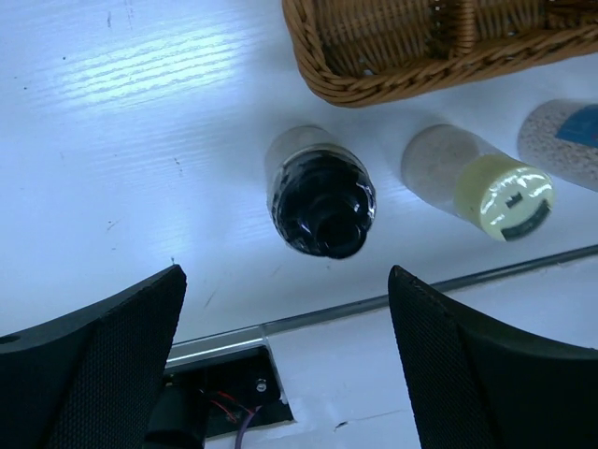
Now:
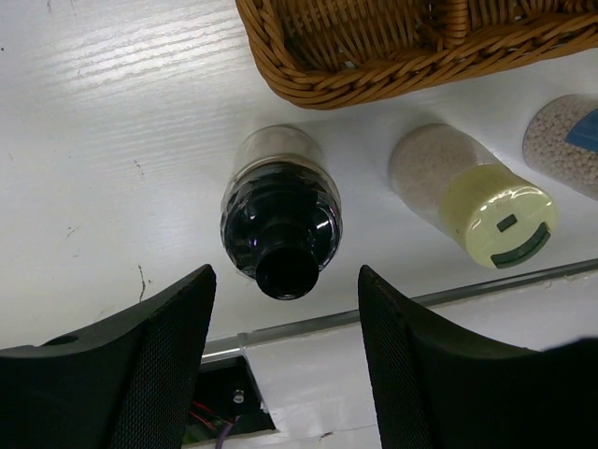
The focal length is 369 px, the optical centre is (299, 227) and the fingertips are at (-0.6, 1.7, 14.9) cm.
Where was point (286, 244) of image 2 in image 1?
[338, 211]
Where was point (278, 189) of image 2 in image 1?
[325, 170]
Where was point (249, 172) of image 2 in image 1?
[295, 159]
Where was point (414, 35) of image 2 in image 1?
[424, 47]
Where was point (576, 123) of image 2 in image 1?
[564, 121]
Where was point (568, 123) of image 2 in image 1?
[557, 121]
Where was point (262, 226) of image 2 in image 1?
[312, 201]
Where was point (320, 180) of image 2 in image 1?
[357, 164]
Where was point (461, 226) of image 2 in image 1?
[474, 204]
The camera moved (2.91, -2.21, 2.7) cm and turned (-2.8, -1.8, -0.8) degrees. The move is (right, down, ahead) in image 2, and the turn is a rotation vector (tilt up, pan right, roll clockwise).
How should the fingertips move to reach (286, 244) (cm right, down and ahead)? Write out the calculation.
Match in image 1: (338, 211)
Lens distortion: small
With the camera's turn undone = (338, 211) rotated by (2.8, 1.8, 0.8) degrees = (350, 193)
Disparity in x = 350 - 286 = 64 px
Pixels from centre = 350 - 299 = 51 px
Depth = (focal length * move right - pixels from centre * move ahead) / disparity = (369 * 2.91 - 51 * 2.7) / 64 = (1073.79 - 137.7) / 64 = 936.09 / 64 = 14.6 cm
Right of the camera = (x - centre x) * depth / focal length = (286 - 299) * 14.6 / 369 = -0.5 cm
Down from the camera = (y - centre y) * depth / focal length = (244 - 227) * 14.6 / 369 = 0.7 cm
From the fingertips = (right, down, depth) - fingertips = (-0.5, 0.7, 14.6) - (-0.6, 1.7, 14.9) = (0.1, -1.0, -0.3) cm
Would closing now pinch that exact spot? maybe
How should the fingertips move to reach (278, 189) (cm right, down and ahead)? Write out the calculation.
Match in image 1: (325, 170)
Lens distortion: small
With the camera's turn undone = (325, 170) rotated by (2.8, 1.8, 0.8) degrees = (338, 152)
Disparity in x = 338 - 278 = 60 px
Pixels from centre = 338 - 299 = 39 px
Depth = (focal length * move right - pixels from centre * move ahead) / disparity = (369 * 2.91 - 39 * 2.7) / 60 = (1073.79 - 105.3) / 60 = 968.49 / 60 = 16.1 cm
Right of the camera = (x - centre x) * depth / focal length = (278 - 299) * 16.1 / 369 = -0.9 cm
Down from the camera = (y - centre y) * depth / focal length = (189 - 227) * 16.1 / 369 = -1.7 cm
From the fingertips = (right, down, depth) - fingertips = (-0.9, -1.7, 16.1) - (-0.6, 1.7, 14.9) = (-0.3, -3.4, 1.2) cm
Would closing now pinch that exact spot? no
